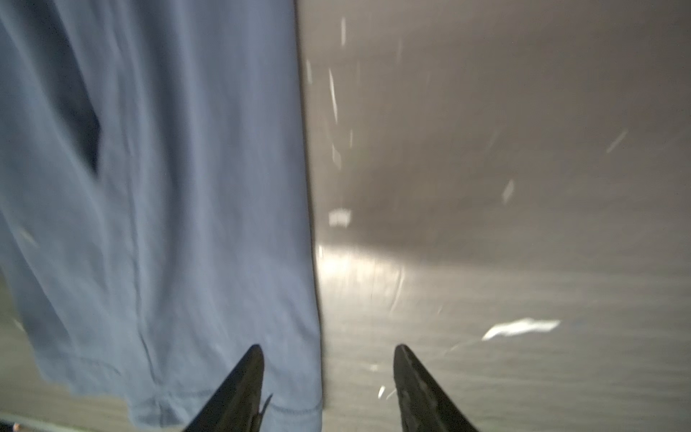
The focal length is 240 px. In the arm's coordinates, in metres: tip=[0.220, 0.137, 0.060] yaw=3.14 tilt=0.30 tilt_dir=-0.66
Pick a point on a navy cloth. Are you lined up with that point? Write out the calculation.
Navy cloth: pixel (157, 242)
Where the gripper would land: (352, 284)
Gap right in the image ≈ -0.115 m
Gap up in the image ≈ 0.021 m
Image right, in the arm's axes = (cos(yaw), sin(yaw)) = (cos(3.14), sin(3.14)) = (-1.000, 0.002)
Image up, in the arm's axes = (-sin(yaw), cos(yaw)) = (-0.002, -1.000)
Move = gap right * image right + gap up * image up = -0.115 * (-1.000, 0.002) + 0.021 * (-0.002, -1.000) = (0.115, -0.021) m
Goal = tip + move = (0.220, 0.137) + (0.115, -0.021) = (0.335, 0.116) m
Distance to move = sqrt(0.115^2 + (-0.021)^2) = 0.117 m
Lined up (within 0.02 m)? 0.117 >= 0.02, so no
